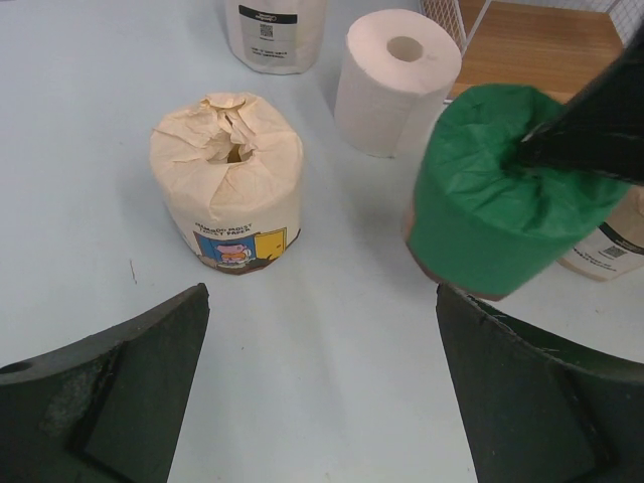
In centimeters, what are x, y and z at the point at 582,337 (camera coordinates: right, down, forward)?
(25.4, 9.2, 38.5)

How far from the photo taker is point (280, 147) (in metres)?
0.29

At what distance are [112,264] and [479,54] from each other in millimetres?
505

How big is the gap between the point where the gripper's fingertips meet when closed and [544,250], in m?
0.15

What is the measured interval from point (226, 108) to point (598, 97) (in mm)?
231

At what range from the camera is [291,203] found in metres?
0.30

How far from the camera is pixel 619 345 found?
387 mm

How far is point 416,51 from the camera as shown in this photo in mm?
382

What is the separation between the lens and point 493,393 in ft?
0.32

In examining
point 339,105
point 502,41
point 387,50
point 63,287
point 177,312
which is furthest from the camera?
point 502,41

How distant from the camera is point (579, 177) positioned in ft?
0.73

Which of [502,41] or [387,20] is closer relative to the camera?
[387,20]

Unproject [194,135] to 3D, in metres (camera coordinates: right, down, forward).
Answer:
(-0.094, -0.079, 0.283)

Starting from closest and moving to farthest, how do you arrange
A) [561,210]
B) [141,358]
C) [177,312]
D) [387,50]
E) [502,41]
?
[141,358] < [177,312] < [561,210] < [387,50] < [502,41]

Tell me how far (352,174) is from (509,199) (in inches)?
8.94

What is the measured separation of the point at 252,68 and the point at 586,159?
379 millimetres

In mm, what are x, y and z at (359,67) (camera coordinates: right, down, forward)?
(31, -161, 357)

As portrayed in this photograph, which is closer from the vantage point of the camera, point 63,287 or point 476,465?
point 476,465

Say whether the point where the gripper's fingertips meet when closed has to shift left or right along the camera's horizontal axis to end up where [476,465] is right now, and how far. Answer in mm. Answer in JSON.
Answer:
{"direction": "right", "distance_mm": 45}

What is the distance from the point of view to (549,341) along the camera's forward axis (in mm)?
89

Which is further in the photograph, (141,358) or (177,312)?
(177,312)

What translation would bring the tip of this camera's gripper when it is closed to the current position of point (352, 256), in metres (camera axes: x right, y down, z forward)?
(0.029, -0.006, 0.239)

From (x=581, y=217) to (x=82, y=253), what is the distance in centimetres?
39.1

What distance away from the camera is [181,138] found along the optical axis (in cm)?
28.1

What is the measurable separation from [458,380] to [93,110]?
455mm

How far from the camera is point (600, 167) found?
0.21 m

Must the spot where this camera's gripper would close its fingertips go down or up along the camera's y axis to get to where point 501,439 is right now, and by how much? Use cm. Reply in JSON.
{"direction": "down", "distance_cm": 3.0}
